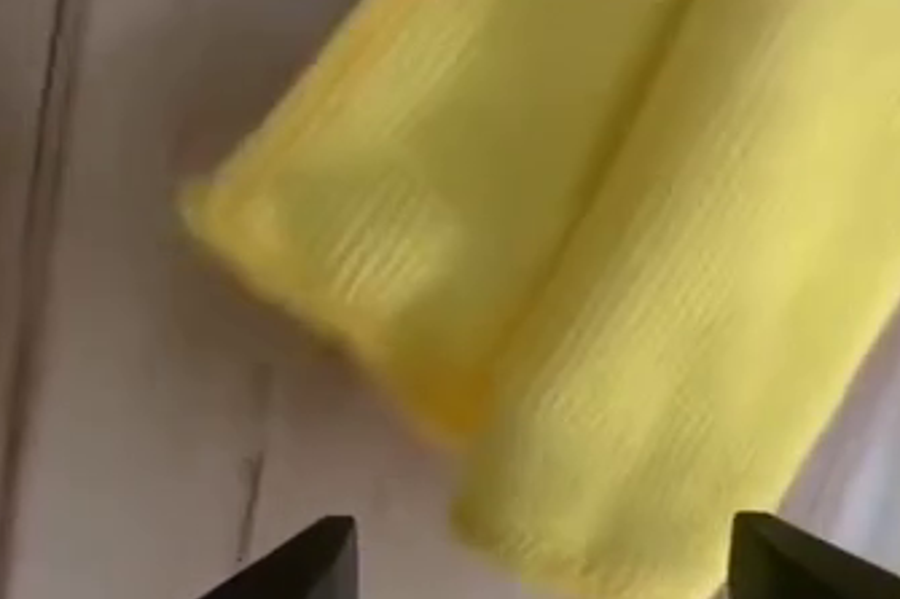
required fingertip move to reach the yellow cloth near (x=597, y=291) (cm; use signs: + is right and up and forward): [+0.6, +3.0, +1.5]
